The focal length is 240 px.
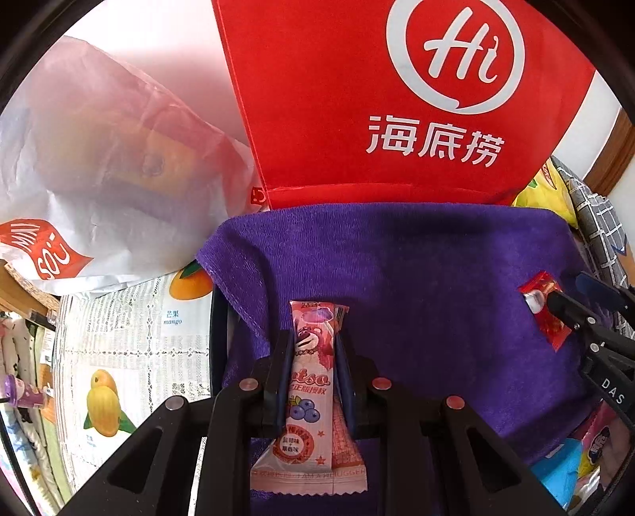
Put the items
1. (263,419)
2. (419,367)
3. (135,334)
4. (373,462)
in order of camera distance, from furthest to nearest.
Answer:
1. (135,334)
2. (419,367)
3. (373,462)
4. (263,419)

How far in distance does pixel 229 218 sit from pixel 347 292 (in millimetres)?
96

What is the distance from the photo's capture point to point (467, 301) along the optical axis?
0.16m

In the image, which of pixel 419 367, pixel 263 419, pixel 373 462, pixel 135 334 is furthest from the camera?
pixel 135 334

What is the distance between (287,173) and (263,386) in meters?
0.12

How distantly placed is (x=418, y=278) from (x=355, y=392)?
12.0cm

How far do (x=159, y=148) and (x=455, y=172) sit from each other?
18.8 cm

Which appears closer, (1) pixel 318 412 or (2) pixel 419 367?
(1) pixel 318 412

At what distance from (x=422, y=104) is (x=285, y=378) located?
14.4 cm

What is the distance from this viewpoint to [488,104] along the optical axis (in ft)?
0.28

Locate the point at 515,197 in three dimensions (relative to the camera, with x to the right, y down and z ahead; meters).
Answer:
(0.180, -0.070, 0.153)

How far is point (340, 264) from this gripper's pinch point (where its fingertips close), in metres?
0.06

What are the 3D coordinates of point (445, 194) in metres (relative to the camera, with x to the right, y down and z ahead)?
(0.098, -0.060, 0.153)

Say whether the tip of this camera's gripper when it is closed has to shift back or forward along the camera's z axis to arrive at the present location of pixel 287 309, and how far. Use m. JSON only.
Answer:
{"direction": "forward", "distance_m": 0.031}

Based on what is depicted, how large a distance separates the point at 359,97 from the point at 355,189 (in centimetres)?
6.7

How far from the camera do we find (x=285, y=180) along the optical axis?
0.478ft

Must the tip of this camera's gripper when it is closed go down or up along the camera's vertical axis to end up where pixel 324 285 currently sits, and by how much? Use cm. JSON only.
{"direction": "up", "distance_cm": 2.8}

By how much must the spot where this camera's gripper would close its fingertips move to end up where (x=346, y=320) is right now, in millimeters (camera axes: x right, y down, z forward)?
(22, -6, 27)

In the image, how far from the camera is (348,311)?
159 millimetres

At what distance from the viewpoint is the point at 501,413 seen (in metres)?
0.12

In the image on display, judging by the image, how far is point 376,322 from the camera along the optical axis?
0.511 ft

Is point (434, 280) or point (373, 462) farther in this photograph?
point (434, 280)

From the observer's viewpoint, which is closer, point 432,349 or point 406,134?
point 406,134

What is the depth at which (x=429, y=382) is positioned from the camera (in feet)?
0.45

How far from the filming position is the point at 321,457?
2.39 inches

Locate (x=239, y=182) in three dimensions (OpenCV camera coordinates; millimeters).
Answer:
(-59, -75, 179)

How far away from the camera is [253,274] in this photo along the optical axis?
0.16m
